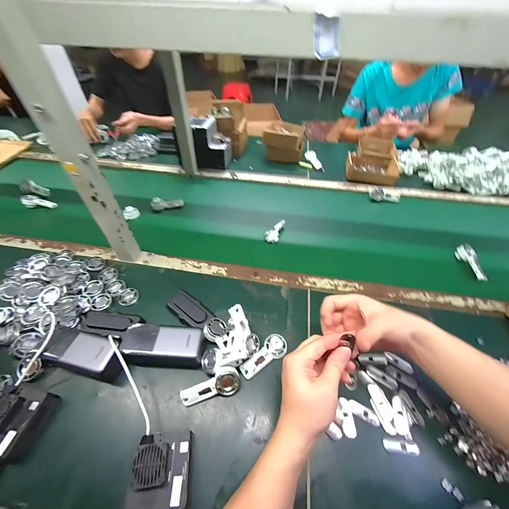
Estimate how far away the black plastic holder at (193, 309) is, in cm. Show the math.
Endpoints: (173, 296), (204, 325)
Physical span ≈ 8.5 cm
Span in pixels = √((204 - 173)² + (325 - 296)²) = 42 px
Focal length ≈ 230 px
Distance from the camera = focal length · physical span / span in pixels = 230 · 8.5 / 42 = 46.5 cm
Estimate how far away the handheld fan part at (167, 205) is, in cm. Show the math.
Endpoints: (150, 204), (184, 204)
Physical span ≈ 10.6 cm
Span in pixels = 184 - 150 = 34 px
Distance from the camera = focal length · physical span / span in pixels = 230 · 10.6 / 34 = 71.7 cm
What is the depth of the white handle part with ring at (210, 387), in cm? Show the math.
Endpoints: (182, 403), (239, 375)
Physical span ≈ 10.4 cm
Span in pixels = √((239 - 182)² + (403 - 375)²) = 64 px
Distance from the camera = focal length · physical span / span in pixels = 230 · 10.4 / 64 = 37.4 cm
